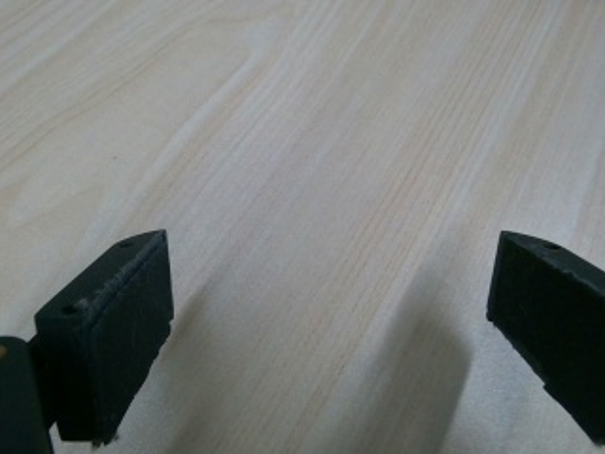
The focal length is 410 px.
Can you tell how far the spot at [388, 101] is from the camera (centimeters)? Roughly 14.6 cm from the viewpoint.
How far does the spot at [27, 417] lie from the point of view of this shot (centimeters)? Approximately 4.8 cm.
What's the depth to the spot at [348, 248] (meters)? Its depth is about 0.121 m.
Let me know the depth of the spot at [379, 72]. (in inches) Close to 6.0 in.
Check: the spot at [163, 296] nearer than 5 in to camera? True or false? True.
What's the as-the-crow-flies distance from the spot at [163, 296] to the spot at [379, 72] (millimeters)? Around 111 mm, point to point.
